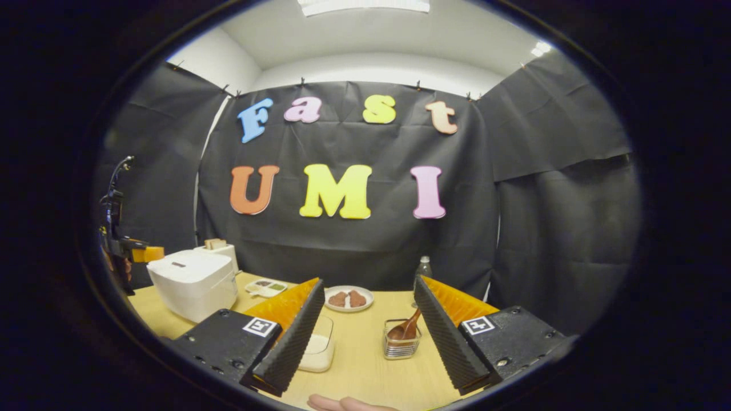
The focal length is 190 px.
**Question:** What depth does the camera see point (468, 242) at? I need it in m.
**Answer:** It's roughly 0.847 m from the lens.

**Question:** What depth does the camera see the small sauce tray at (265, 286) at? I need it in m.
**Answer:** It's roughly 0.600 m from the lens.

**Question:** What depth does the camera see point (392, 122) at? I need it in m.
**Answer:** It's roughly 0.937 m from the lens.

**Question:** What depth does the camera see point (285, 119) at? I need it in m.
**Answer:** It's roughly 0.899 m from the lens.

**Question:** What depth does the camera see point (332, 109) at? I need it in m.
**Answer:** It's roughly 0.932 m from the lens.

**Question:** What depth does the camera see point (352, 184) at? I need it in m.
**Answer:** It's roughly 0.901 m from the lens.

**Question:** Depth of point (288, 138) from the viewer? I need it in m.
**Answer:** 0.902 m, roughly.

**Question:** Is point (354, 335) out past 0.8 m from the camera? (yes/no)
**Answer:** no

